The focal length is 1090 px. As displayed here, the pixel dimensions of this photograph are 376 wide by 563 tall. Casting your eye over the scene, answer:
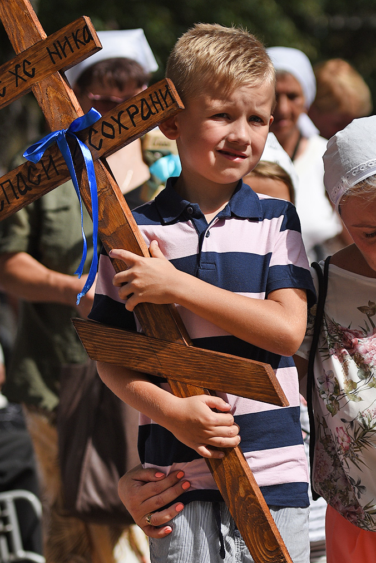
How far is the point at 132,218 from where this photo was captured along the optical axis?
240cm

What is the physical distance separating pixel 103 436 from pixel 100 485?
6.6 inches

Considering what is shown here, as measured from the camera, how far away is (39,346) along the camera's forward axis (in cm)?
408

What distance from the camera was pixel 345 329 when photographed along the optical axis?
261 centimetres

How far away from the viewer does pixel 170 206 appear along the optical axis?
2.53 metres

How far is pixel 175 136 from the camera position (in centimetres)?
251

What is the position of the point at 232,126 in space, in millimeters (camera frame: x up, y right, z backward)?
(339, 99, -2408)

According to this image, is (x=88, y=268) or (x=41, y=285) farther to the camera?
(x=41, y=285)

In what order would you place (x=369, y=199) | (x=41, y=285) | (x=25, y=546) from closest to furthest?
(x=369, y=199) → (x=41, y=285) → (x=25, y=546)

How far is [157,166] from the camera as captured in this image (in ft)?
12.4

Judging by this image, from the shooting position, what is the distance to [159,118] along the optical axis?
2371 mm

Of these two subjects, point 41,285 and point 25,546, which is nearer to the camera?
point 41,285

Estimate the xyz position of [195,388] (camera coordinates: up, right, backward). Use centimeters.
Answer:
(-23, 2, -237)

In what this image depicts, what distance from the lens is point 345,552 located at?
8.88 ft

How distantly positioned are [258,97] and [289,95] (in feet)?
6.97

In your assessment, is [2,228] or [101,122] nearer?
[101,122]

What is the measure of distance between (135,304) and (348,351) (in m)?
0.57

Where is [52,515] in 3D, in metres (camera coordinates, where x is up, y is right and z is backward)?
(-0.87, -0.50, -4.05)

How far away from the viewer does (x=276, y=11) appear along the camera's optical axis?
1507cm

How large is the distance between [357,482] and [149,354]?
2.06ft

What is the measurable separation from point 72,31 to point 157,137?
149 centimetres

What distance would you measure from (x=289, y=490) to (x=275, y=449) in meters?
0.10

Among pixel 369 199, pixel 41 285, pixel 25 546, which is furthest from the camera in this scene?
pixel 25 546
